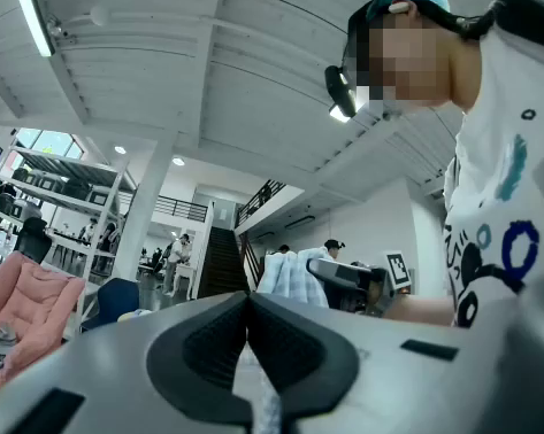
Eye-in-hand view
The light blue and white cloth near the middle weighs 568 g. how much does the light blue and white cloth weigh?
It weighs 568 g.
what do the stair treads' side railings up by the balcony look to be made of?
They look like dark-painted metal.
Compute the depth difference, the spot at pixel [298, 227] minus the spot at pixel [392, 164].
284cm
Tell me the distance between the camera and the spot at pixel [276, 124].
207cm
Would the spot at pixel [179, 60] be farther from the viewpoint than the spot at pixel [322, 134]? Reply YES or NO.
NO
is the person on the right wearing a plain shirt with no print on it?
no, it's printed
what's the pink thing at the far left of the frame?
a padded chair
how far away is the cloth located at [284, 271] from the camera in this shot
27cm
